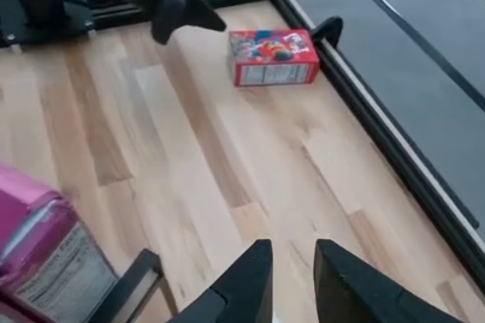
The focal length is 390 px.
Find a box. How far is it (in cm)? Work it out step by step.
Location: (274, 60)
Edges: (231, 58), (317, 55)
Apparent size = sqrt((317 - 231)^2 + (58 - 55)^2) = 86 px
Real size: about 12.5 cm
Distance from the camera = focal length * real size / apparent size = 390 * 12.5 / 86 = 56.7 cm
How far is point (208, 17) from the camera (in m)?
0.526
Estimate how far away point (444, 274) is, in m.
0.446
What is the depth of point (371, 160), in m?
0.531
